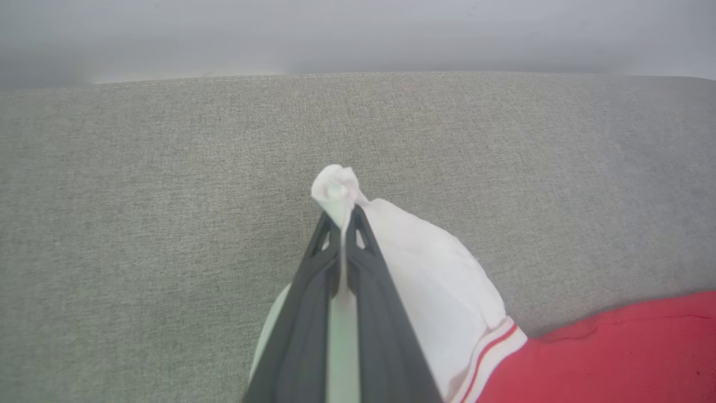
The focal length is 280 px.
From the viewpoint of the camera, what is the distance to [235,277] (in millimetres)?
157

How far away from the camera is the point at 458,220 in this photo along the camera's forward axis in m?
0.190

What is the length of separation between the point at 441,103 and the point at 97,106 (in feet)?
0.827

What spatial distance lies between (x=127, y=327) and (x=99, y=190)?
8.3cm

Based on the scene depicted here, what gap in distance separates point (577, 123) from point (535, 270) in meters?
0.151

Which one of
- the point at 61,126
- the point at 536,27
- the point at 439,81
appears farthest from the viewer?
the point at 536,27

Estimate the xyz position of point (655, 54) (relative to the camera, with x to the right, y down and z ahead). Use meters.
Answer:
(0.483, -0.222, 0.414)

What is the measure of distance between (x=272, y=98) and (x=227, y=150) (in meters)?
0.053

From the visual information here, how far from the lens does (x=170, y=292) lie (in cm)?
14.9

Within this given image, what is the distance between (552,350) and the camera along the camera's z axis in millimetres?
172

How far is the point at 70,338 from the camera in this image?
135 millimetres

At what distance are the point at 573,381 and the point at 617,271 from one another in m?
0.090

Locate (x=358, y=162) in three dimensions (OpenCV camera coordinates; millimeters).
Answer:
(2, -20, 194)

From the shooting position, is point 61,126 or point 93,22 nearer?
point 61,126

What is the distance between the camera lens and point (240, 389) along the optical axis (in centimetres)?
14.0

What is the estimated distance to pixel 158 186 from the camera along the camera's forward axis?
0.168m

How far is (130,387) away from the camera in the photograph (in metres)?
0.133

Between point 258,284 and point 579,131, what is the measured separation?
29.2 centimetres

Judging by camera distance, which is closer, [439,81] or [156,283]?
[156,283]

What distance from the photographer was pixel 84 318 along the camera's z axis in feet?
0.455

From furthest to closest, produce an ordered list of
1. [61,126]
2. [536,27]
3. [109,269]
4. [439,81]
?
[536,27], [439,81], [61,126], [109,269]

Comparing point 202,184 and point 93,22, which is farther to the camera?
point 93,22

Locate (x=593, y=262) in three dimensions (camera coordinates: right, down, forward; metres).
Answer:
(0.176, 0.053, 0.198)
